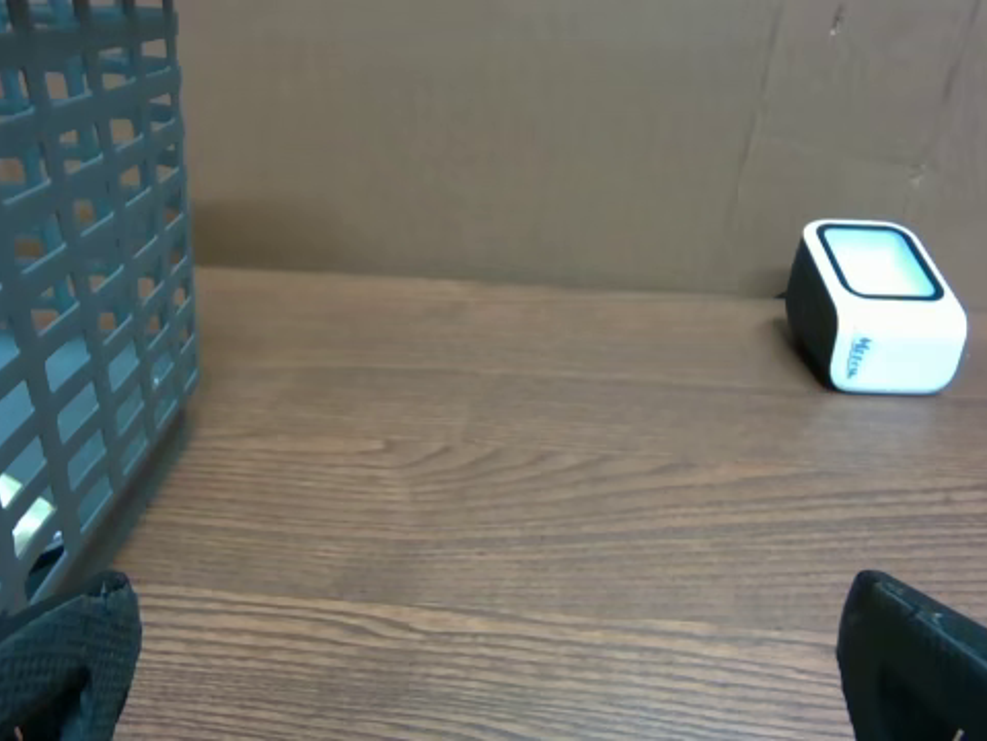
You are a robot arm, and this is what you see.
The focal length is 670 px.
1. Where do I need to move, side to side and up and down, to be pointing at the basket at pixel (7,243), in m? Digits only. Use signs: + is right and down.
(-0.136, -0.021)
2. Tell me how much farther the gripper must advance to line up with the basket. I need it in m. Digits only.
0.118
